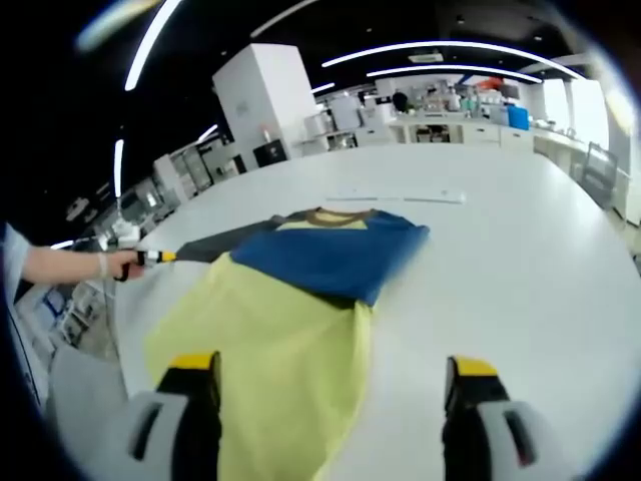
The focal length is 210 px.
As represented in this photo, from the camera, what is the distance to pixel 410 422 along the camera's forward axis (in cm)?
10.8

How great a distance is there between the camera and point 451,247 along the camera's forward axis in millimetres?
238

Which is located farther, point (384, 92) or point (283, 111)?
point (384, 92)

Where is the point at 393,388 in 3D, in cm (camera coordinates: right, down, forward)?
(4.8, 10.1, 13.4)

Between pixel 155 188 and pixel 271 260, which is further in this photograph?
pixel 155 188

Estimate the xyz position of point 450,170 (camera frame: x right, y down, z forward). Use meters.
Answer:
(0.296, -0.214, 0.428)

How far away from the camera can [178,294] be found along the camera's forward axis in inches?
13.21

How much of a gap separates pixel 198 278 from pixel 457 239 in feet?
1.467

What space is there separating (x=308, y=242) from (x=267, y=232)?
4.50 inches

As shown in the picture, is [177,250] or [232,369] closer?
[232,369]

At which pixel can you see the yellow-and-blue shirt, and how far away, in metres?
[290,301], 0.235 metres

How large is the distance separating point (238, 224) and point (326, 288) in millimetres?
373

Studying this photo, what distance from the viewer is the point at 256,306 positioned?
244 mm

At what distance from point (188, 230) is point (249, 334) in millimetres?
652

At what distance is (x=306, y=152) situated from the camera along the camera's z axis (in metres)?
2.684

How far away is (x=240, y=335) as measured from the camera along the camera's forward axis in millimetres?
213

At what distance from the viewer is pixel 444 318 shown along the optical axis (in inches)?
6.58

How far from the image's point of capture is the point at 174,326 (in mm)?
258
